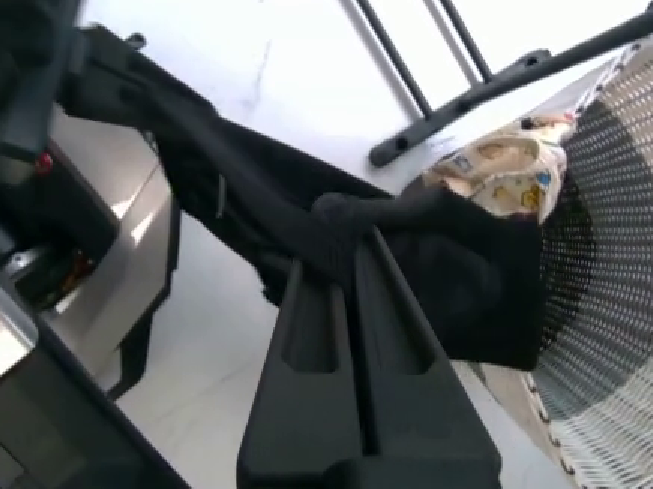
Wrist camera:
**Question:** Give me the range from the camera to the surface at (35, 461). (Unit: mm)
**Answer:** 331

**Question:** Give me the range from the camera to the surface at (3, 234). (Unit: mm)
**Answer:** 612

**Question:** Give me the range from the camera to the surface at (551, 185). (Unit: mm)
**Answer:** 456

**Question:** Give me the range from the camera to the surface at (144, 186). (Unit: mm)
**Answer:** 610

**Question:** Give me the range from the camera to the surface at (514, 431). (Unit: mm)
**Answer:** 1043

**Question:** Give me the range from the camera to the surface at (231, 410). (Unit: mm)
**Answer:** 911

